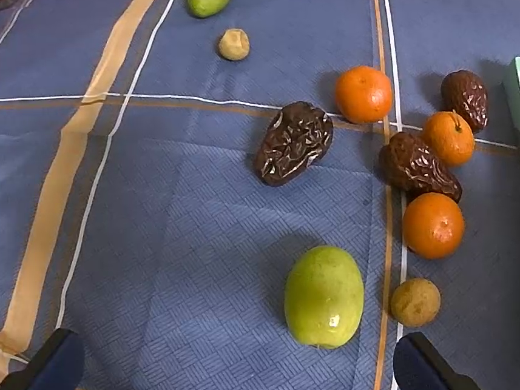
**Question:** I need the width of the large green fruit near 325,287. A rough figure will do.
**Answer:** 36 mm

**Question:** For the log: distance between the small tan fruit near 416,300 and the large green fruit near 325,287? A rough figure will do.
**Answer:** 50 mm

